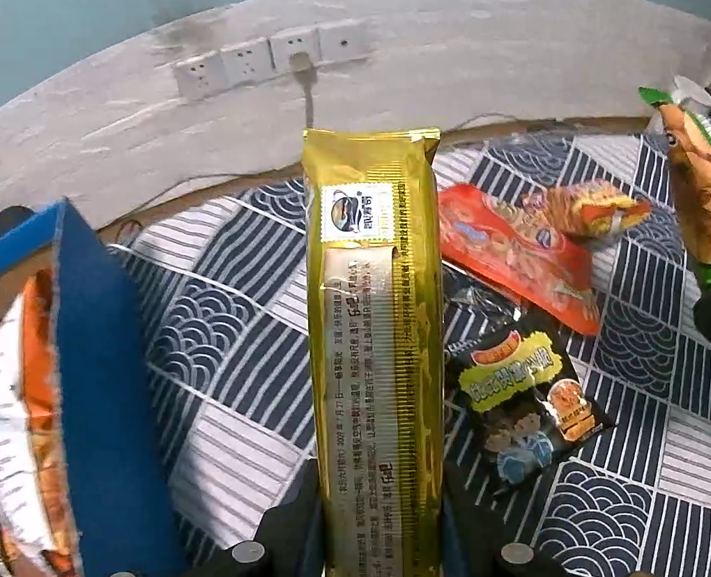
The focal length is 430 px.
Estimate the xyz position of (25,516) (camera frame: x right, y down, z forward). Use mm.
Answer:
(-137, 83, 116)

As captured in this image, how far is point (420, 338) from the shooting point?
0.326 ft

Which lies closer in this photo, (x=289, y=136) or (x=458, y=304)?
(x=458, y=304)

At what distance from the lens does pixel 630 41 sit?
750 millimetres

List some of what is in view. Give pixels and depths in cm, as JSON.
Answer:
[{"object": "red-orange bag", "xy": [514, 248], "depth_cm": 27.1}, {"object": "long gold snack pack", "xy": [375, 380], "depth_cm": 9.7}, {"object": "small crinkly orange-yellow packet", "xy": [598, 210], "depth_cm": 26.2}, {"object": "white-and-orange bag", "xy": [26, 422], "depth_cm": 14.9}, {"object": "small black packet", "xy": [528, 408], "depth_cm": 23.0}]

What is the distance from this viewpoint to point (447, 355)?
25.6 cm

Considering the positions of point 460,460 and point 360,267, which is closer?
point 360,267

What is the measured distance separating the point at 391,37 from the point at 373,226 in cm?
75.0

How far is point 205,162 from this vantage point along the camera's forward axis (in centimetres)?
81.7

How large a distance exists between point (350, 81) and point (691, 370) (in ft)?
2.40

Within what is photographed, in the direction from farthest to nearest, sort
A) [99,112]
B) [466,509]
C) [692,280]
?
1. [99,112]
2. [692,280]
3. [466,509]

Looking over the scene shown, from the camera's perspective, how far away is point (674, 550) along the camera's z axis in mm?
175

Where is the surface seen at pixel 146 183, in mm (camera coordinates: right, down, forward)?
(-431, -232, 800)

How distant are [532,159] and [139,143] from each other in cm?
69.8

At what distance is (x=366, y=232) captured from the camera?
0.347 ft

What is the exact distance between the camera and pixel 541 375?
0.23 m

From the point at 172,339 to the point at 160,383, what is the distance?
0.106 ft

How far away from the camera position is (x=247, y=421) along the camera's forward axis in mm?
240
